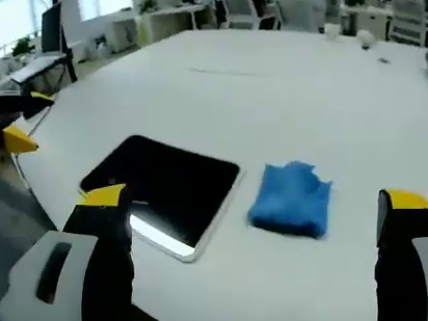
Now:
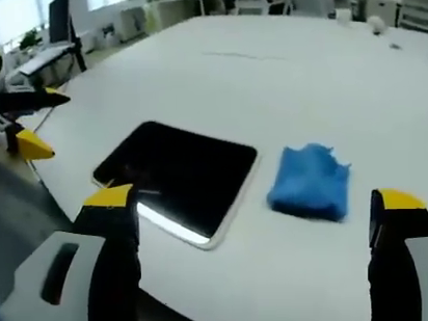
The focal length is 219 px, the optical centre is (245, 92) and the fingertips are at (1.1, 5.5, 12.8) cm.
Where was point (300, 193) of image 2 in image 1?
[281, 210]
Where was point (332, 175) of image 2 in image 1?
[314, 192]
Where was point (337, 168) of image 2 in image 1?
[319, 186]
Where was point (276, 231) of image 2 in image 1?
[256, 246]
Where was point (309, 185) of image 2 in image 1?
[290, 202]
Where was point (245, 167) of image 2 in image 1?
[228, 183]
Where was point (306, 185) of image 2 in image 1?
[288, 202]
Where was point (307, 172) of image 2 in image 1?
[288, 189]
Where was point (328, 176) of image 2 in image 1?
[310, 193]
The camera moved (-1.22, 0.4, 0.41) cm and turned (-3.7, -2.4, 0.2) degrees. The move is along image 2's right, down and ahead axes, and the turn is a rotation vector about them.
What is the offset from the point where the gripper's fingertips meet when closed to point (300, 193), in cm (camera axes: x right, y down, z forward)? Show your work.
Match in image 1: (281, 210)
Lens distortion: too large to triangulate
Estimated depth ≈ 21.4 cm
Right of the camera ≈ 6.0 cm
Down from the camera ≈ 10.9 cm
Offset = (right, down, depth) − fingertips = (6.0, 10.9, 21.4) − (1.1, 5.5, 12.8) = (4.9, 5.4, 8.6) cm
If I closed now, would that point be between the fingertips? no
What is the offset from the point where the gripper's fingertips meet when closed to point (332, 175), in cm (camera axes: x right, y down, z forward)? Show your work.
Match in image 1: (314, 192)
Lens distortion: too large to triangulate
Estimated depth ≈ 23.8 cm
Right of the camera ≈ 10.6 cm
Down from the camera ≈ 10.0 cm
Offset = (right, down, depth) − fingertips = (10.6, 10.0, 23.8) − (1.1, 5.5, 12.8) = (9.5, 4.5, 11.0) cm
If I closed now, would that point be between the fingertips? no
